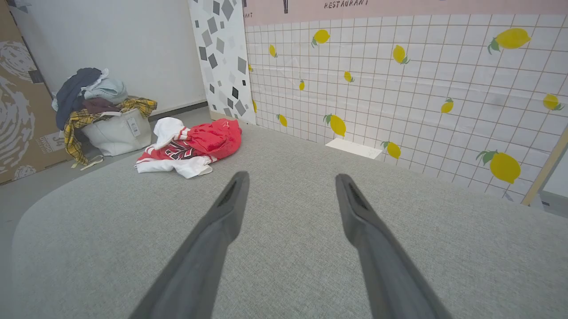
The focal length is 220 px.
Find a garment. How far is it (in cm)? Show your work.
Pixel: (69, 101)
Opposite edges: (56, 124), (87, 67)
Size in pixels = sqrt((87 - 56)^2 + (124 - 67)^2) = 65 px
True size: about 33.8 cm
Depth = focal length * true size / size in pixels = 220 * 33.8 / 65 = 114.4 cm
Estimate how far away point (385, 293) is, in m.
0.059
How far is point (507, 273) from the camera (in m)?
0.200
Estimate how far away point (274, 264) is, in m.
0.223
